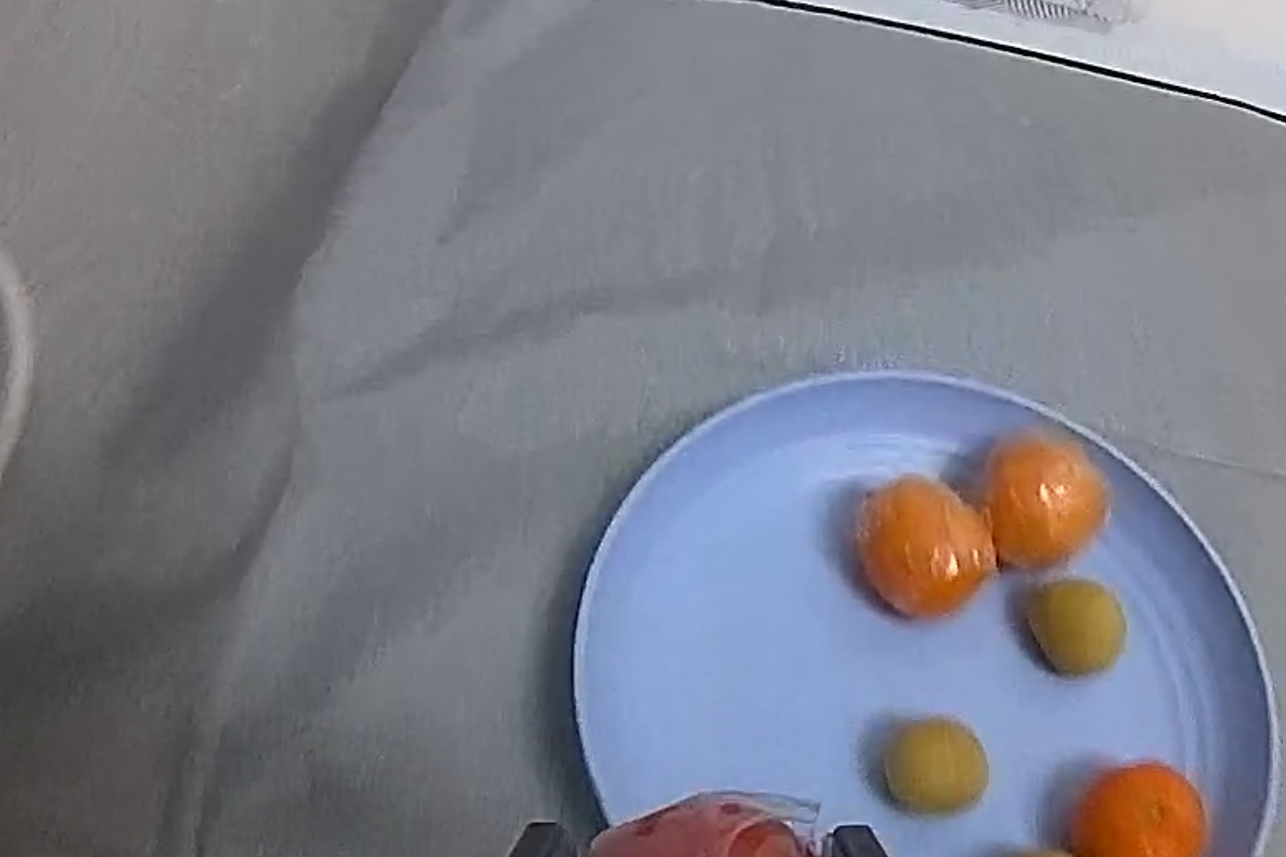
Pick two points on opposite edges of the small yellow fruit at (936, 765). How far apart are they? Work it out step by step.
Real size ~ 2.7 cm
Opposite edges: (884, 765), (988, 765)
Size in the image = 988 - 884 = 104 px
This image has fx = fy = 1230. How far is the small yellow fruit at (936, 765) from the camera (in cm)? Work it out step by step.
Depth = focal length * real size / size in the image = 1230 * 2.7 / 104 = 31.9 cm
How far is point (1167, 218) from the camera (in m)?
0.454
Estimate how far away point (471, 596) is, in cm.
33.2
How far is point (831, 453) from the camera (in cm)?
36.4
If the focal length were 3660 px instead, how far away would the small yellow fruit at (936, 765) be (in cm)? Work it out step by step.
Depth = focal length * real size / size in the image = 3660 * 2.7 / 104 = 95.0 cm
